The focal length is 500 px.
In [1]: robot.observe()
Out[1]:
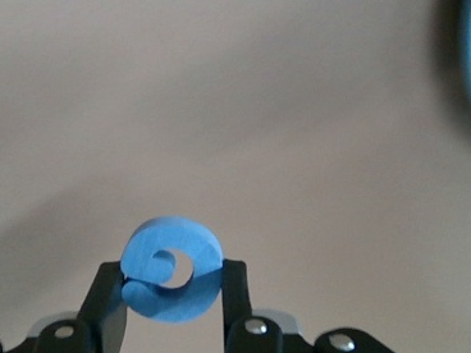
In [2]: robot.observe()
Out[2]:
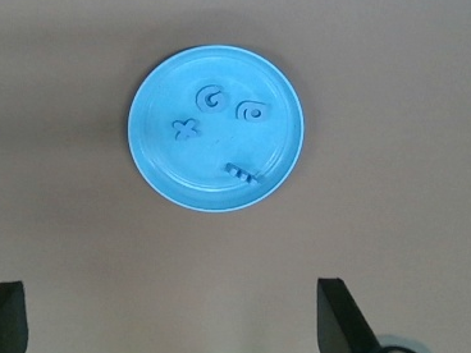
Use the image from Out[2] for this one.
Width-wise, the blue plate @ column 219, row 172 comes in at 0.199 metres.
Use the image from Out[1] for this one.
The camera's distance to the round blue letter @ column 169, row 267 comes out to 0.149 metres.
